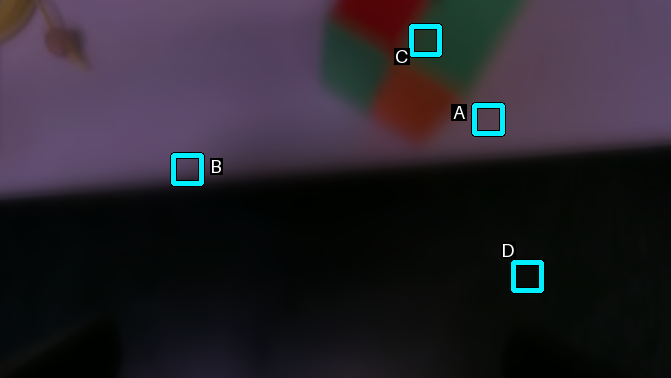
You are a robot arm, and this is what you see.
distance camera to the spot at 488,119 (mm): 177
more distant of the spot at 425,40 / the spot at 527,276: spot at 527,276
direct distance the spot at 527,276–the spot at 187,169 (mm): 579
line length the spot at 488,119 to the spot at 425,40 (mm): 65
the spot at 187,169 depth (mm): 161
